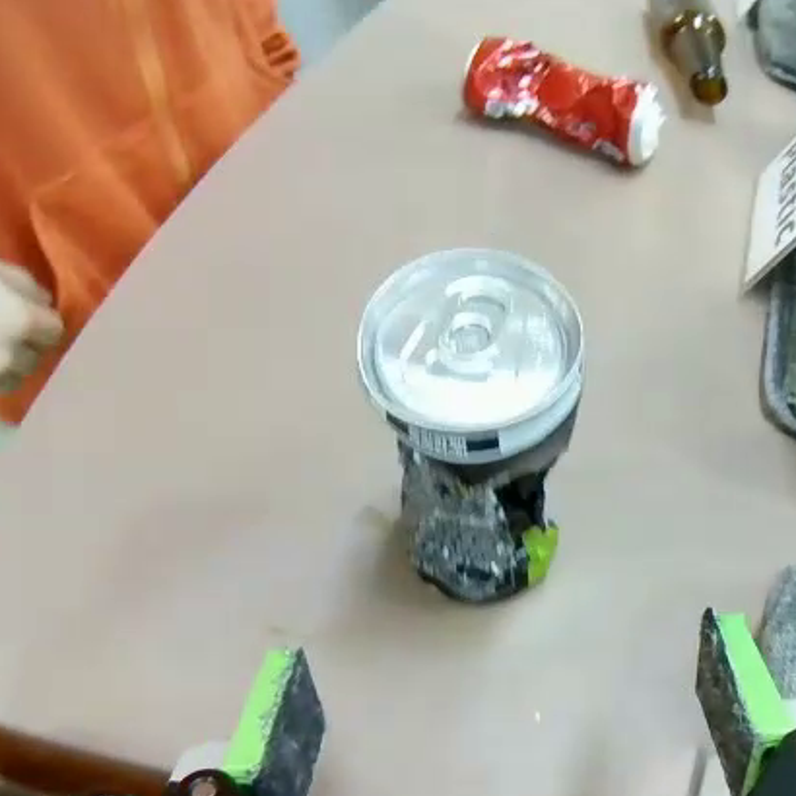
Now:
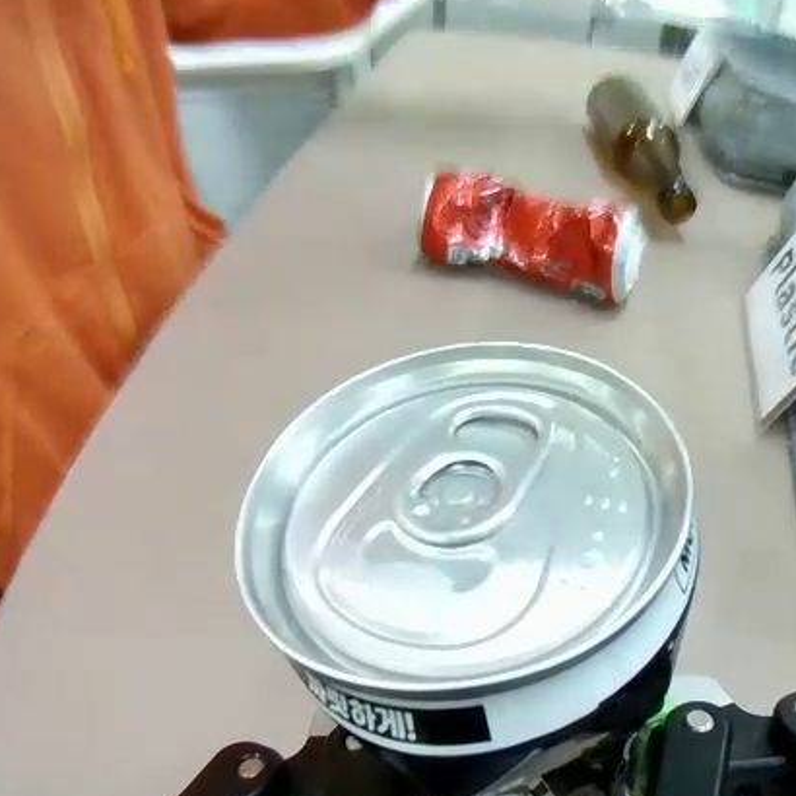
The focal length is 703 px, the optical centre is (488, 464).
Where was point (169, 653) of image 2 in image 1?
[193, 412]
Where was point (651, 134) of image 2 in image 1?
[698, 24]
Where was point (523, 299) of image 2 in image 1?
[549, 154]
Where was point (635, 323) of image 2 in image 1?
[650, 185]
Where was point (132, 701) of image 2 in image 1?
[156, 448]
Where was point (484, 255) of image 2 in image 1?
[518, 110]
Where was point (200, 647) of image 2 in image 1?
[219, 408]
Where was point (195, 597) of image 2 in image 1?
[221, 369]
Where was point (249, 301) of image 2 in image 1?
[304, 136]
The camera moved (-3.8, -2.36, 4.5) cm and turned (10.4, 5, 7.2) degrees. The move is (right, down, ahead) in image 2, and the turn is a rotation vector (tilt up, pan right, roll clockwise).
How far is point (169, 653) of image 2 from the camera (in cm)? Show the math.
Same point in image 1: (193, 412)
Lens distortion: too large to triangulate
Estimated depth ≈ 24.2 cm
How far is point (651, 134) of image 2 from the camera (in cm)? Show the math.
Same point in image 1: (698, 24)
Lens distortion: too large to triangulate
Estimated depth ≈ 45.5 cm
